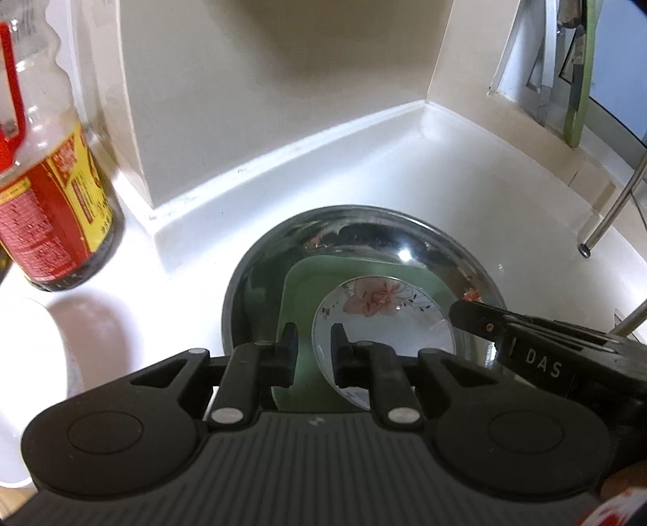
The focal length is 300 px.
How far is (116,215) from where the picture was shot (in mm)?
242

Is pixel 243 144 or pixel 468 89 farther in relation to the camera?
pixel 468 89

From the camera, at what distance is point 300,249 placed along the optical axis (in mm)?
230

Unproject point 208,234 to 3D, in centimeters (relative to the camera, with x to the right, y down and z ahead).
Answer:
(-8.6, -1.8, 23.1)

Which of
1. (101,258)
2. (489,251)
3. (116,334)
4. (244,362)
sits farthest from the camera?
(489,251)

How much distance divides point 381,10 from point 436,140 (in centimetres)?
27.8

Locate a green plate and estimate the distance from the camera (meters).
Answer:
[301, 291], 0.216 meters

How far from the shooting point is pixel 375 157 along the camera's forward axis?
0.384 m

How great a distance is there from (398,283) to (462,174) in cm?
27.7

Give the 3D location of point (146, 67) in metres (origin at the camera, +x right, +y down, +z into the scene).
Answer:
(-0.094, -0.104, 0.123)

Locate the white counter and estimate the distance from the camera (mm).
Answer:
[465,182], 389 mm

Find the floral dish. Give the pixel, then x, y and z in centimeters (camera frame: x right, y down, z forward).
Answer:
(384, 324), at (5.0, 4.9, 21.5)

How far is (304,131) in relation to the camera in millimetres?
270

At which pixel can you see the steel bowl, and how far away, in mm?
(364,227), 244 mm

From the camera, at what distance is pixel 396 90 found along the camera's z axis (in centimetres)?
35.6

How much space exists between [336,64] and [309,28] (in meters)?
0.058

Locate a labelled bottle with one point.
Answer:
(45, 211)

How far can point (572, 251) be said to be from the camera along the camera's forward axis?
0.342 meters

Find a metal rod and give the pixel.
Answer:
(615, 210)

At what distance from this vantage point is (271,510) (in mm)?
35

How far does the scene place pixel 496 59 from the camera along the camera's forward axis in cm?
33.3

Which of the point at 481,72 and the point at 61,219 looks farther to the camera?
the point at 481,72

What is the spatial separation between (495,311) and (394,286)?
0.287ft
